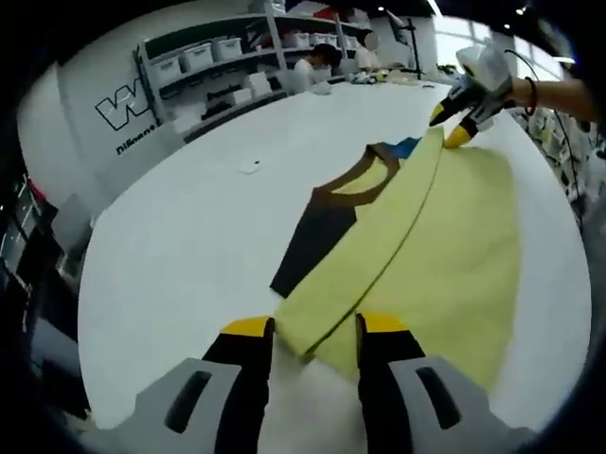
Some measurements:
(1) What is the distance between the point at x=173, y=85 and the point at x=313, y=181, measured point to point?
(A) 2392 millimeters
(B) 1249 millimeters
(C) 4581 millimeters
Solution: A
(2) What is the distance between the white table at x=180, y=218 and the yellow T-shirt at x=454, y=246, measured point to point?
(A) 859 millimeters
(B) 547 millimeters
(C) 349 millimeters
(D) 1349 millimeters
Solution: C
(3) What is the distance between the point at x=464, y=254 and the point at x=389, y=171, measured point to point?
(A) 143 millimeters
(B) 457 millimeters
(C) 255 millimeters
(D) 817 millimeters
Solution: A
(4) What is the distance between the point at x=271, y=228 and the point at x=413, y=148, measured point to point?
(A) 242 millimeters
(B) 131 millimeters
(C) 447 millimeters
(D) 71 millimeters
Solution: A
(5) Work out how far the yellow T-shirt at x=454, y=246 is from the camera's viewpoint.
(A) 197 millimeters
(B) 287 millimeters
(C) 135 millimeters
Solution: C
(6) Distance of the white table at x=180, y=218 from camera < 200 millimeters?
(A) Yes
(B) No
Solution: B
